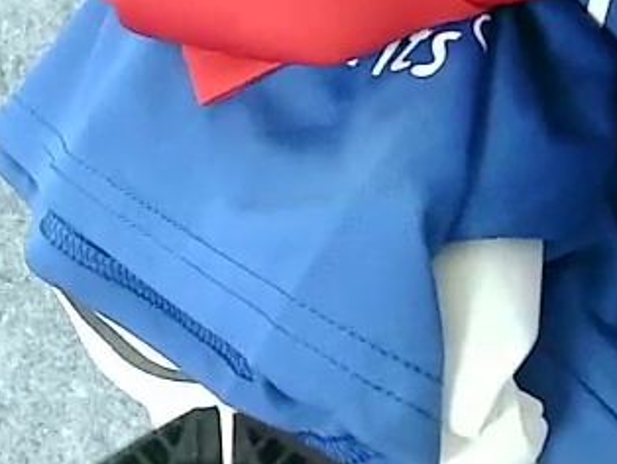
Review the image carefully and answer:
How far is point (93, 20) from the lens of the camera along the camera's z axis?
0.965 ft

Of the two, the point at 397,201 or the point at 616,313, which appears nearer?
the point at 397,201

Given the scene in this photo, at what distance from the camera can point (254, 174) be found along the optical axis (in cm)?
22.3

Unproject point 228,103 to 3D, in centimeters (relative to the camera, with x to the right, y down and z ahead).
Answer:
(-2.1, -3.4, 23.8)

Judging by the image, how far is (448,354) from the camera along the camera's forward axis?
179mm

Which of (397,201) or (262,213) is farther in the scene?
(262,213)

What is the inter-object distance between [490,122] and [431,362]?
55 mm

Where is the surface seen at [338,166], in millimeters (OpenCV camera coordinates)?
(7, -15, 198)

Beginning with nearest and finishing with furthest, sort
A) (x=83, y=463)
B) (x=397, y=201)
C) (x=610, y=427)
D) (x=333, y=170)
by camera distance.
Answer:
(x=397, y=201) → (x=333, y=170) → (x=610, y=427) → (x=83, y=463)

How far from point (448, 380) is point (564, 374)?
0.198 feet

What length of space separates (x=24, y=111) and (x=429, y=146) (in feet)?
0.558

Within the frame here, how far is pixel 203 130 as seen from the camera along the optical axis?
239 millimetres

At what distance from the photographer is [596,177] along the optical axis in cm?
20.4

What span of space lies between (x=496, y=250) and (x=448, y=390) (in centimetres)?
3.1

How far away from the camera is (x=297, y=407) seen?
0.639 feet

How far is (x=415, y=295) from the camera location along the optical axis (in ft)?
0.565

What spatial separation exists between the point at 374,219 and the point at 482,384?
4.1 centimetres

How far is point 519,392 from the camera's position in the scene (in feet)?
0.691

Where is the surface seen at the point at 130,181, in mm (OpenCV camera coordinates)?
(-49, -14, 243)

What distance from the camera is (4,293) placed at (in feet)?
1.045

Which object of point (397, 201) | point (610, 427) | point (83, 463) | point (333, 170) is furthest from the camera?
point (83, 463)

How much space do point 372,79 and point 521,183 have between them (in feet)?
0.154

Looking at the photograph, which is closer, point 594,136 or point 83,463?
point 594,136
